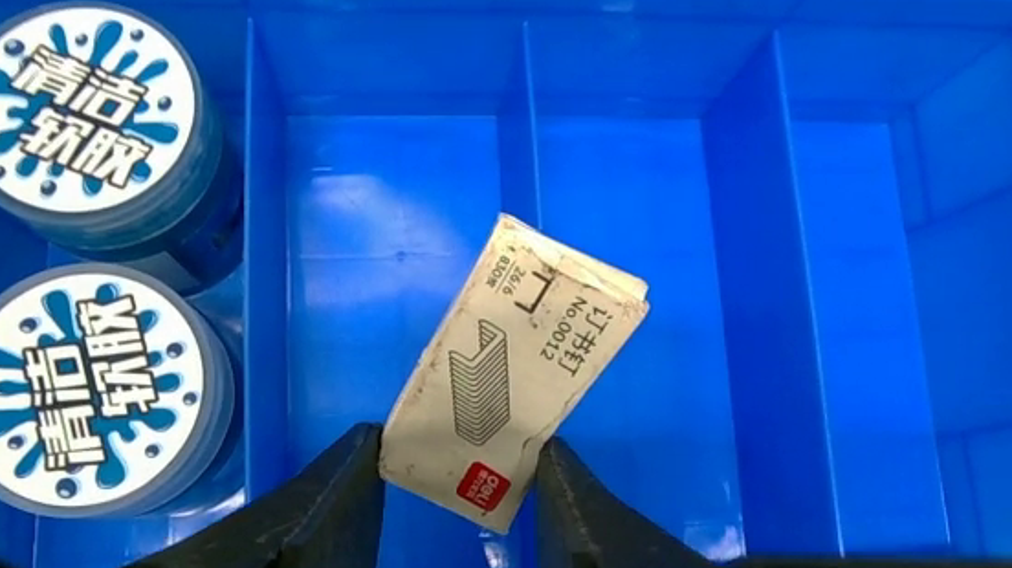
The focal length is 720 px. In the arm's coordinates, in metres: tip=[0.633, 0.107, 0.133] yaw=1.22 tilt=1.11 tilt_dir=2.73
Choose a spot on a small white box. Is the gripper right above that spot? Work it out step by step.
Small white box: pixel (514, 371)
Spot straight below the gripper: (456, 448)
Gap right in the picture ≈ 0.009 m
Gap up in the picture ≈ 0.012 m
Picture right, in the arm's axes = (cos(yaw), sin(yaw)) = (cos(1.22), sin(1.22)) = (0.344, 0.939)
Picture up, in the arm's axes = (-sin(yaw), cos(yaw)) = (-0.939, 0.344)
Move = gap right · picture right + gap up · picture up = 0.009 · (0.344, 0.939) + 0.012 · (-0.939, 0.344) = (-0.008, 0.013) m
Goal = tip + move = (0.633, 0.107) + (-0.008, 0.013) = (0.625, 0.120) m
Distance to move = √((-0.008)² + 0.013²) = 0.015 m
Lined up (within 0.02 m)? 0.015 < 0.02, so yes
